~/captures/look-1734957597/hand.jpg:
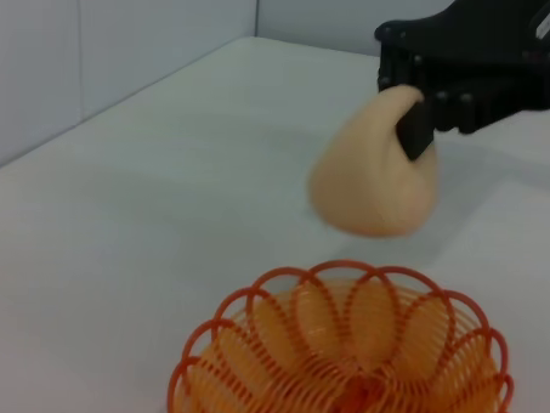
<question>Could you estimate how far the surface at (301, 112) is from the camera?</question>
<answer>71.8 cm</answer>
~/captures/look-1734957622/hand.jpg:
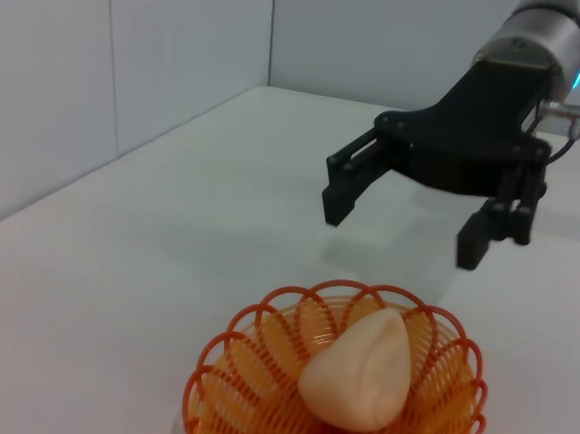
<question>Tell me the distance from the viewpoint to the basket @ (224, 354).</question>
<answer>30.9 cm</answer>
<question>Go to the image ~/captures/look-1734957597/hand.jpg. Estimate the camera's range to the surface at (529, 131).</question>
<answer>72.2 cm</answer>
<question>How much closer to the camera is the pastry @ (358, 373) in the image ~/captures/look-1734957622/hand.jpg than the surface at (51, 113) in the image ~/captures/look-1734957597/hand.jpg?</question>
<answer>29.1 cm</answer>
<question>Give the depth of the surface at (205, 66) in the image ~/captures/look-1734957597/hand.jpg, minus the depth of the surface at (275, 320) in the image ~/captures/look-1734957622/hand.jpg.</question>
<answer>47.5 cm</answer>
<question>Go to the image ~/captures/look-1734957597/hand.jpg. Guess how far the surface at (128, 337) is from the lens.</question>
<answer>39.7 cm</answer>
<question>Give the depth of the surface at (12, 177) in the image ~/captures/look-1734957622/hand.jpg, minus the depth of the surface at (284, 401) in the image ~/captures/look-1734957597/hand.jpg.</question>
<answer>17.0 cm</answer>
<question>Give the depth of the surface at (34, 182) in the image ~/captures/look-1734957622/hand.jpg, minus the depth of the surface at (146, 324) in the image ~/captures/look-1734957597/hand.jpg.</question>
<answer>11.9 cm</answer>
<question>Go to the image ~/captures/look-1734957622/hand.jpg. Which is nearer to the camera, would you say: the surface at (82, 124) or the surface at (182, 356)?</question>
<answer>The surface at (182, 356)</answer>
